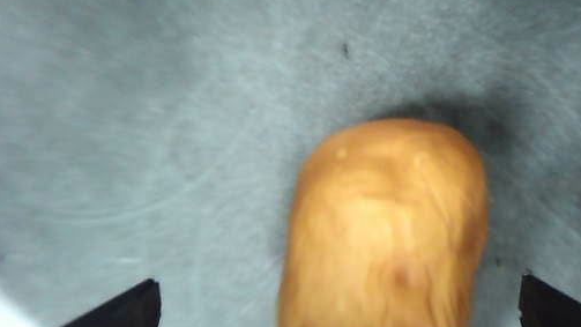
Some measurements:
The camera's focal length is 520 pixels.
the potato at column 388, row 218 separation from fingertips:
2.5 centimeters
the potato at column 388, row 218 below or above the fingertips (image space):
above
